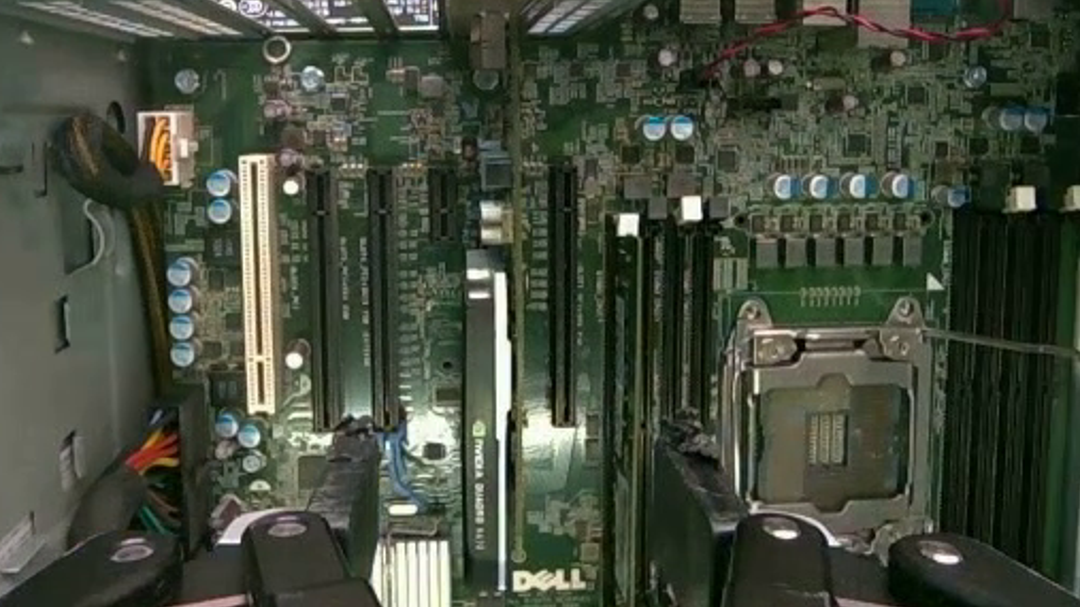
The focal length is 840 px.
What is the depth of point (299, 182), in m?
0.277
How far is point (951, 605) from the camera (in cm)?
8.8
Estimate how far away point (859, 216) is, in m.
0.293
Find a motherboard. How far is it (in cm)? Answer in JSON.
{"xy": [495, 237], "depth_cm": 23.3}
